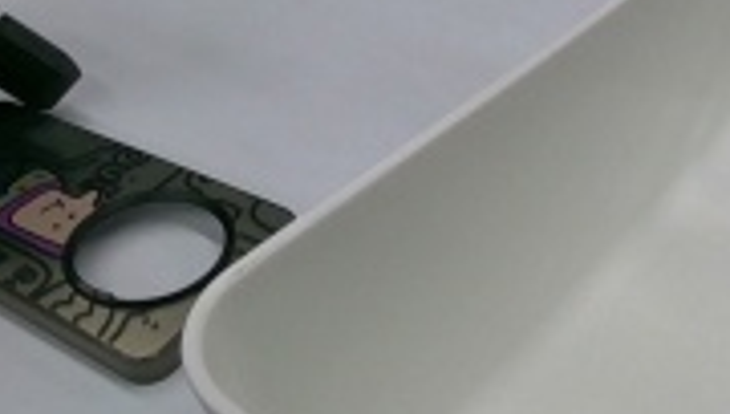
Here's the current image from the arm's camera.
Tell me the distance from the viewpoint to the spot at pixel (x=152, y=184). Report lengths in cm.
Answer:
31.6cm.
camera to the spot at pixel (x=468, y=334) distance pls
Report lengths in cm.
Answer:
22.5cm.
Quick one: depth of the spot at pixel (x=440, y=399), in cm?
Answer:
22.4cm.
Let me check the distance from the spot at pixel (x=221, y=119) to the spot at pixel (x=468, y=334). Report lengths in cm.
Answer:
17.8cm.
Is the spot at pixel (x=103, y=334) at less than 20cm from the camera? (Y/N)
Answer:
N.
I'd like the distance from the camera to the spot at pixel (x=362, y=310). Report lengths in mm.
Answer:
182mm.
